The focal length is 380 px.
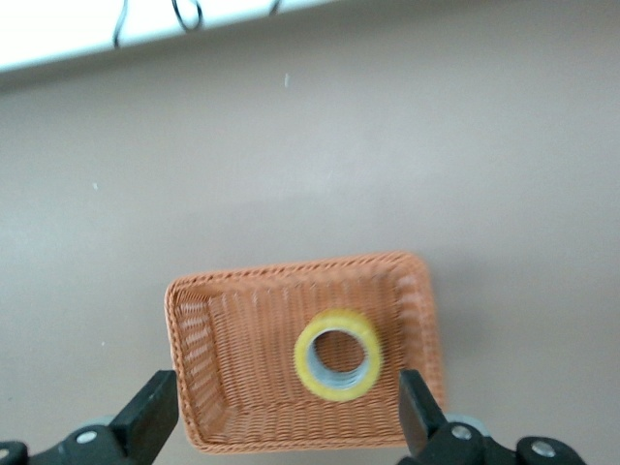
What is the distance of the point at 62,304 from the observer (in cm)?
58.3

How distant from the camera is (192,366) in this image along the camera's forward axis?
51.0 cm

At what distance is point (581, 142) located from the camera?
47.7 centimetres

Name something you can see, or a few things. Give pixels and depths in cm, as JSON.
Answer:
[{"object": "basket", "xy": [243, 388], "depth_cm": 54.7}]

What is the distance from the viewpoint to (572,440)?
494mm

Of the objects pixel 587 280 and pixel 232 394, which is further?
pixel 232 394

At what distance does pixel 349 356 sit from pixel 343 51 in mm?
420

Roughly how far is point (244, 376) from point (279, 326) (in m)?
0.09

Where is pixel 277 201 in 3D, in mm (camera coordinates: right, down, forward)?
(-50, -50, 531)

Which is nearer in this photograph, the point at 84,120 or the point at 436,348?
the point at 436,348

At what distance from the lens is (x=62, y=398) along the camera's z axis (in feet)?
1.94

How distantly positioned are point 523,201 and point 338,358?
12.85 inches

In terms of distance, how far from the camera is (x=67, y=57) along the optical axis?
56.3 cm

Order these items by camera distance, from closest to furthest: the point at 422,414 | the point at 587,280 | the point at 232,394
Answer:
the point at 422,414 < the point at 587,280 < the point at 232,394

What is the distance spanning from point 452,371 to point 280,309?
252 mm

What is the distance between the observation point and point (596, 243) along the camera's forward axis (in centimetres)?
48.0

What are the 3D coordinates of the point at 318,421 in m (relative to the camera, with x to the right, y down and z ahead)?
(0.007, 0.250, 0.504)

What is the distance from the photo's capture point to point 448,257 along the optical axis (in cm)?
50.5
